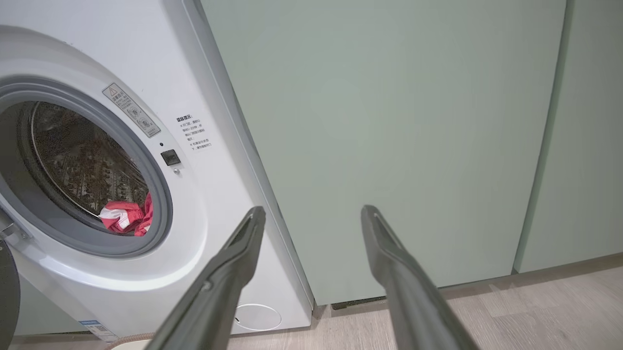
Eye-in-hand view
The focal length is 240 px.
distance from camera to the point at 317,227 (cm)? No need to be exact. Just the number.

44

How far back from the lens is the point at 233,220 (cm)? No need to be exact. Just the number.

41

camera to the point at 419,119 distance pls
Report lengths in cm. No need to be exact. Just the number.

34

How far off is the point at 461,234 from whoever took this picture (cm)? No need to be exact. Just the number.

45

I want to know how far the point at 326,214 is from the camera. Report lengths in cm. No need to be exact. Just the number.

42

Find which of the point at 533,175 and the point at 202,105 lies farther from the camera.

point at 533,175

How distant is the point at 233,220 from the point at 317,227 (cm)? No need to be exact. Just the number.

15

